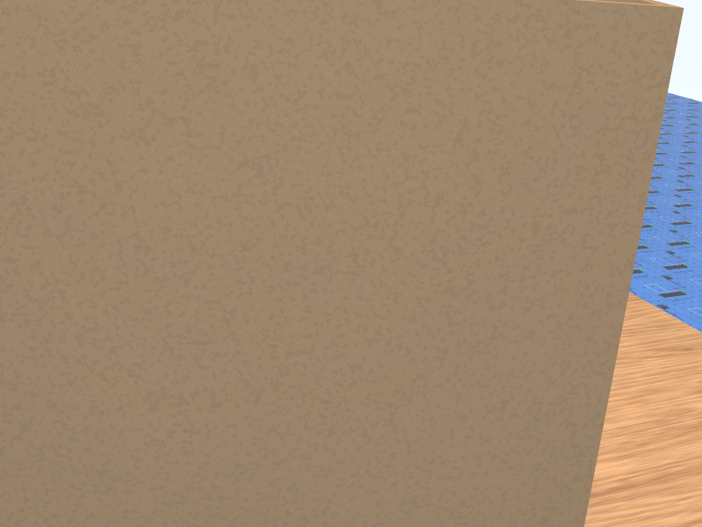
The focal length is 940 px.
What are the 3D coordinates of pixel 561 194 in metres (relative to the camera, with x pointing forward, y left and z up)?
(0.239, -0.054, 0.018)

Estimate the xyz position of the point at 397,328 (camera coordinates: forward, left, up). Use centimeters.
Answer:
(24.9, -1.2, -1.7)

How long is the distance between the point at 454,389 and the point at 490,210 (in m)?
0.052

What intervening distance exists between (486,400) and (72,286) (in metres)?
0.115

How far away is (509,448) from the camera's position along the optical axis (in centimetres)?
26.5

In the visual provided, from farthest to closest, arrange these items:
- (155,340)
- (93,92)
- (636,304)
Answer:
(636,304), (155,340), (93,92)

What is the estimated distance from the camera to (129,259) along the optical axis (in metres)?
0.236

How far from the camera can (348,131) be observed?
0.229 m

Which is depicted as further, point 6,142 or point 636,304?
point 636,304

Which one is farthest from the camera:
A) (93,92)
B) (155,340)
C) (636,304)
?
(636,304)

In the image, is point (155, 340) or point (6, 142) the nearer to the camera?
point (6, 142)

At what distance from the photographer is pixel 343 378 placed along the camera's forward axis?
0.829 feet

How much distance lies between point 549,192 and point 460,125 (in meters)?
0.030

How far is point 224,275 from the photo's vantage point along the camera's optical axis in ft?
0.786

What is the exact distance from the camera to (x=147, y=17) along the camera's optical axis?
0.707ft

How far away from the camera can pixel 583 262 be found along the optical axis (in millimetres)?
246

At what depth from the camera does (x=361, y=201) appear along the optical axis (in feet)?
0.772

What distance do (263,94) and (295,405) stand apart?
8.5 centimetres

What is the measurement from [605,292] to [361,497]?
0.292ft

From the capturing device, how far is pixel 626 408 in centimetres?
49.8

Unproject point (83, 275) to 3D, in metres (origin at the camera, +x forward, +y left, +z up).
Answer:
(0.237, 0.067, -0.003)

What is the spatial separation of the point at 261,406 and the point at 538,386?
3.00 inches
